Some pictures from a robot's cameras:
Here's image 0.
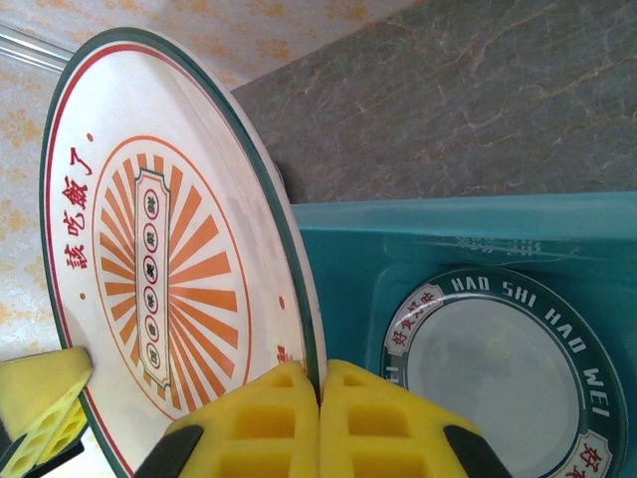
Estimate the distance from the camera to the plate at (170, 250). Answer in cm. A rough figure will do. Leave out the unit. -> 14
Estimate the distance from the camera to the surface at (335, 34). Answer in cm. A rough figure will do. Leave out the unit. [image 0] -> 49
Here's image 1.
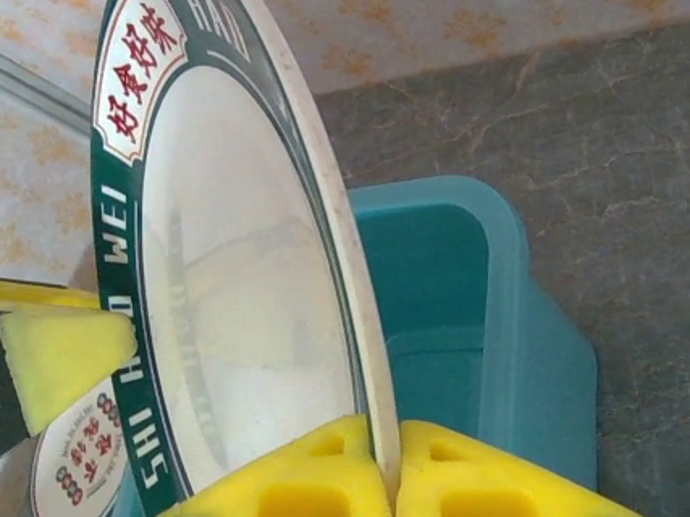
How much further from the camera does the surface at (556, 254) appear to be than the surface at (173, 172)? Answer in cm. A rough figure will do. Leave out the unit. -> 26
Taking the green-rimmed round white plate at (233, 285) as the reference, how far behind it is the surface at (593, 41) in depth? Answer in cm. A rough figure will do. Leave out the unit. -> 31
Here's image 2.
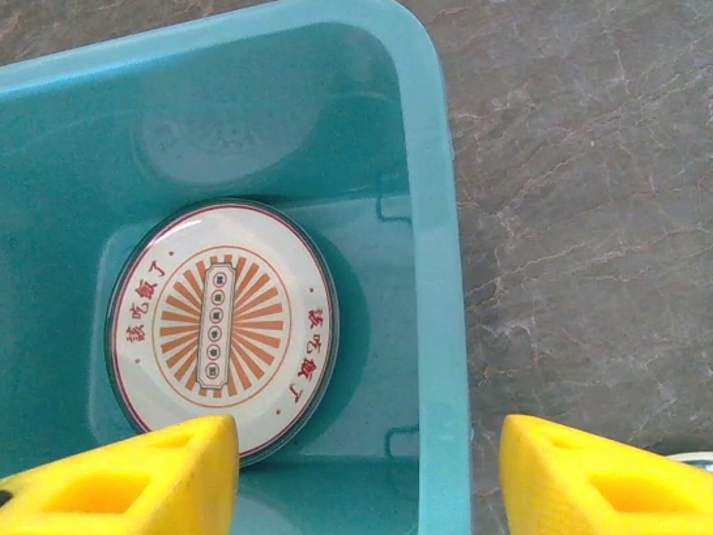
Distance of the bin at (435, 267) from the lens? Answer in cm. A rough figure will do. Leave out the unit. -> 16
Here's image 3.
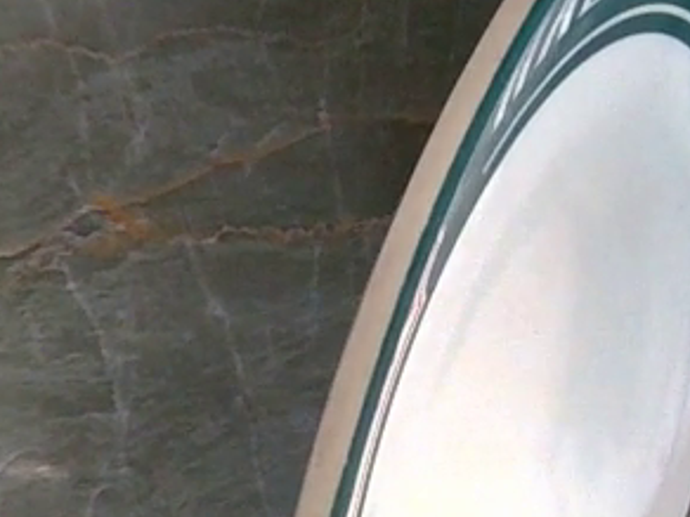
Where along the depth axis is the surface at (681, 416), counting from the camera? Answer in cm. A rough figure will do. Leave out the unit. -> 19
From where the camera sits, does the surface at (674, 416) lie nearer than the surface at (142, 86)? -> Nope
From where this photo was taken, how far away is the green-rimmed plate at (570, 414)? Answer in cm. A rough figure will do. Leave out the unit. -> 17
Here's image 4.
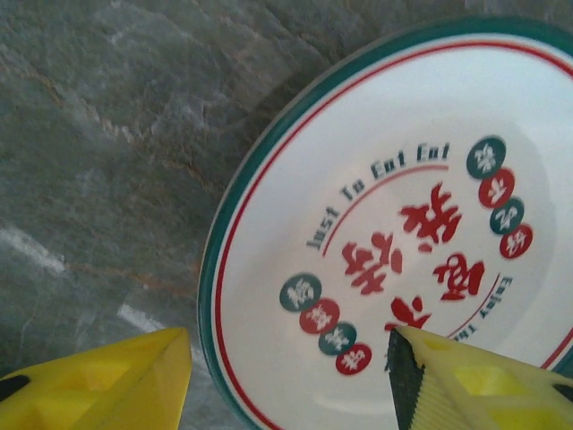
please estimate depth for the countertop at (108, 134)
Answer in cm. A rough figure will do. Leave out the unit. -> 10
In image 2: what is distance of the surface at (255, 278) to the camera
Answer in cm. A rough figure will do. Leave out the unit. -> 36
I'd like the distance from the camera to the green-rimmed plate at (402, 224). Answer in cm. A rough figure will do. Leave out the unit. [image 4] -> 13
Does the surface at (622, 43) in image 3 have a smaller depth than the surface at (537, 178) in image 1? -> Yep
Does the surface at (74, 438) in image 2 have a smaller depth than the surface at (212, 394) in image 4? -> Nope
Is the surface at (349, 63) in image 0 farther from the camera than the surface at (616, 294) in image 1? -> Yep
